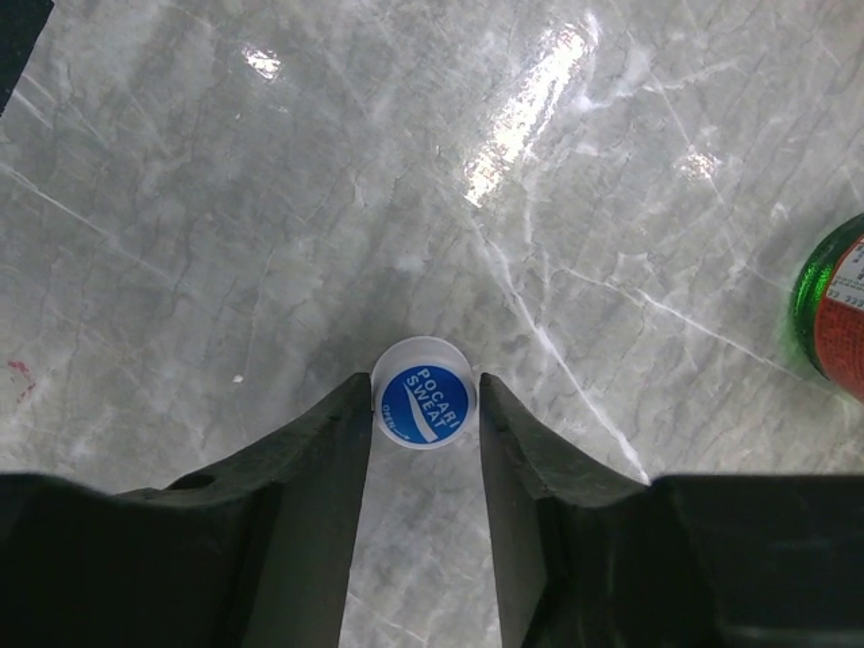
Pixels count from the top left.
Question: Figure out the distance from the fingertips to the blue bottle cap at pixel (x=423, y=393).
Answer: 6 mm

